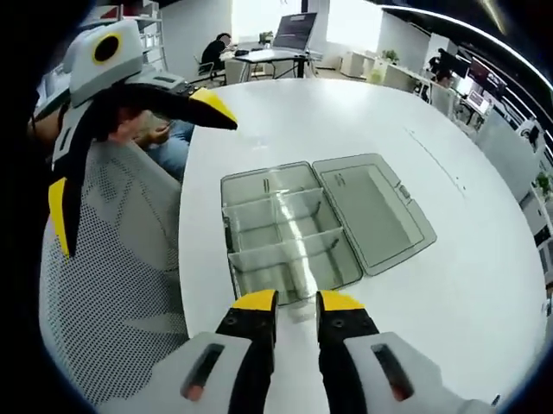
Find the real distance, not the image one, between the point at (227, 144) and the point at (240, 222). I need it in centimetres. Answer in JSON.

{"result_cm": 20}

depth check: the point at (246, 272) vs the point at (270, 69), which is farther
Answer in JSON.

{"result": "point at (270, 69)"}

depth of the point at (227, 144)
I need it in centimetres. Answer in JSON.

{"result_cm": 33}

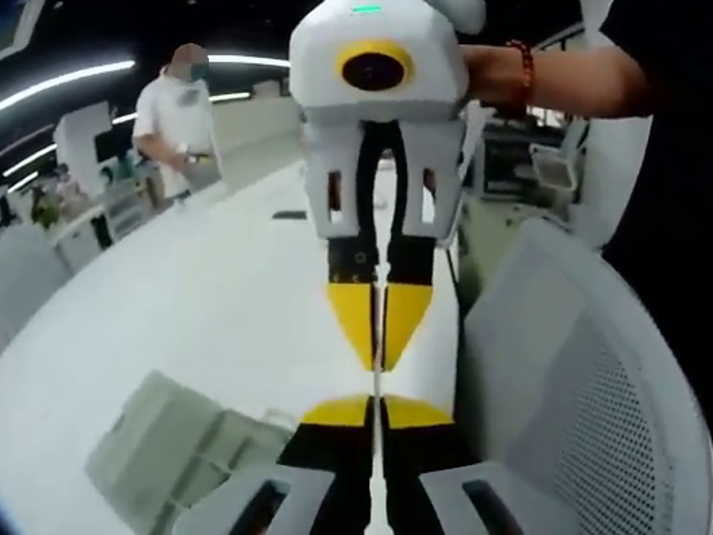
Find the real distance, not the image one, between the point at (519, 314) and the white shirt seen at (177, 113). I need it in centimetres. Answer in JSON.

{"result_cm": 158}

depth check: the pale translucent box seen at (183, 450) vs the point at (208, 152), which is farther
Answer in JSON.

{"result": "point at (208, 152)"}

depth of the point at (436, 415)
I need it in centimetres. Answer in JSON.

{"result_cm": 9}

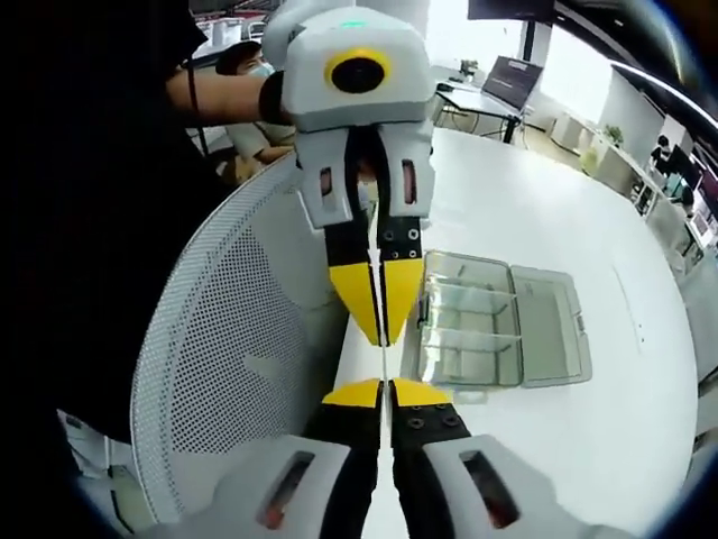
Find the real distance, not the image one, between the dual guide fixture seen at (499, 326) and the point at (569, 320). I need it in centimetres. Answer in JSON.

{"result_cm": 11}

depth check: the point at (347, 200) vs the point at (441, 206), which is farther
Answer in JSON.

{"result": "point at (441, 206)"}

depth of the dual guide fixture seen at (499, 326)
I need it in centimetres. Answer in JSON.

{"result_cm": 27}

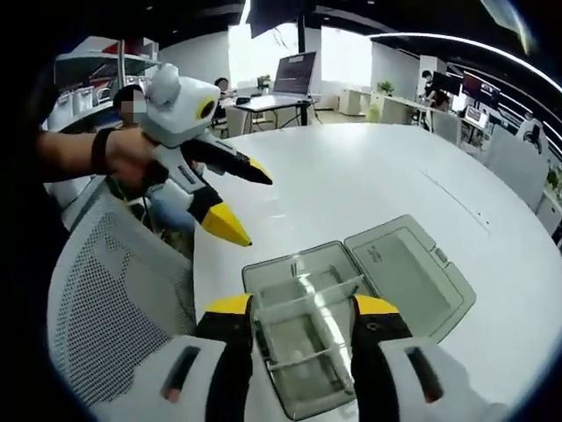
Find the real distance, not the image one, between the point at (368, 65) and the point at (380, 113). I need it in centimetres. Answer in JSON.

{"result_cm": 193}

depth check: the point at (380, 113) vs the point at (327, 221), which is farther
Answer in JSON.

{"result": "point at (380, 113)"}

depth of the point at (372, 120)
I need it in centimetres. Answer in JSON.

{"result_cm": 355}

